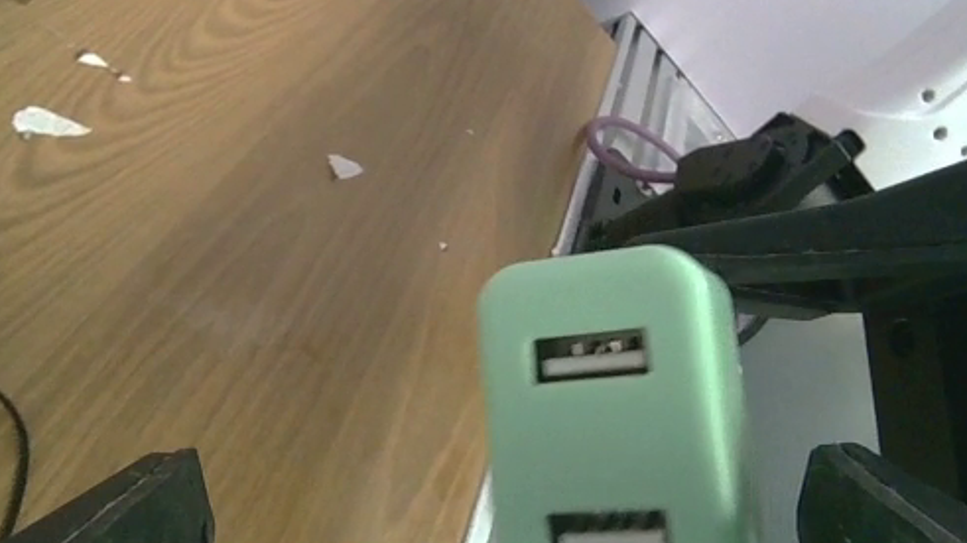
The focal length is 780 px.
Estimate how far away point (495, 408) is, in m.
0.083
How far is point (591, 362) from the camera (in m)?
0.082
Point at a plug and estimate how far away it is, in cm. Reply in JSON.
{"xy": [611, 366], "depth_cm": 8.1}
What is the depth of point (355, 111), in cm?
36.3
